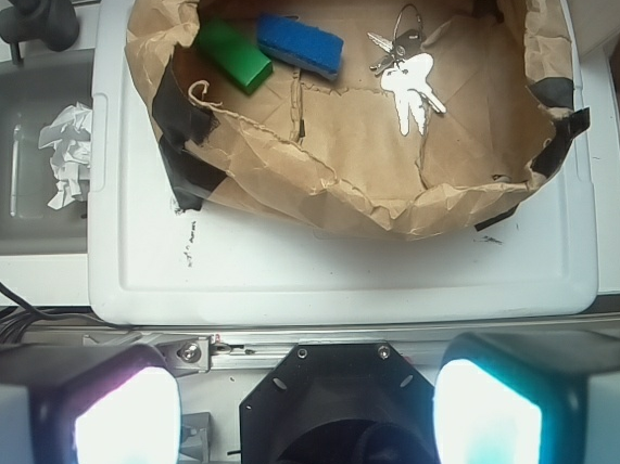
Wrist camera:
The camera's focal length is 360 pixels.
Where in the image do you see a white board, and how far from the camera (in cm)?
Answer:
x=324, y=269, 28.2 cm
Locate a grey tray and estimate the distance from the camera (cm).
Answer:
x=9, y=226, 28.6 cm
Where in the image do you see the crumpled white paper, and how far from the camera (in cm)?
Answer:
x=70, y=149, 29.2 cm
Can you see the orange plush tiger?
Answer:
nope
